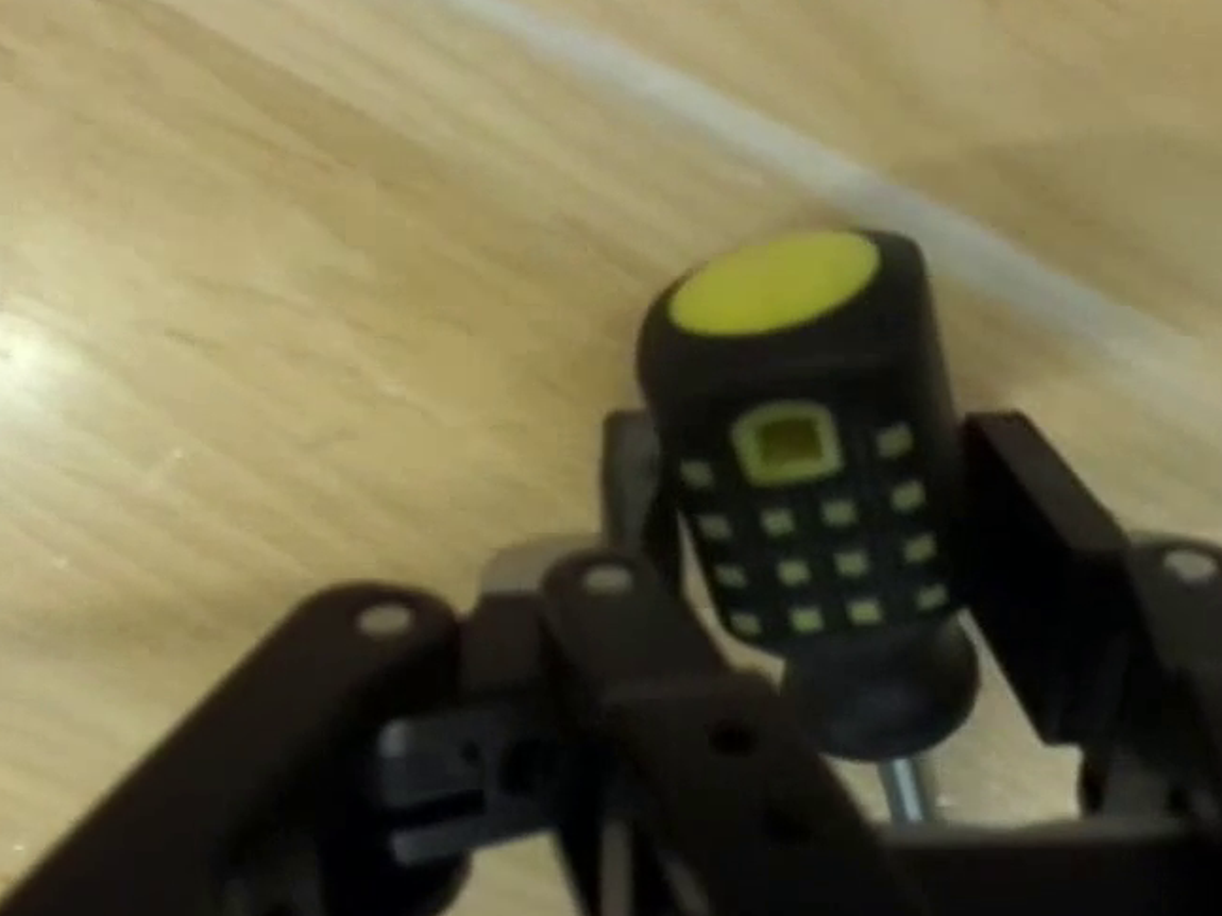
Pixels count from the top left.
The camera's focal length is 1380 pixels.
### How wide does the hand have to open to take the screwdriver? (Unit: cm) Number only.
2.9

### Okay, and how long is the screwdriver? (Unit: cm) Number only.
6.1

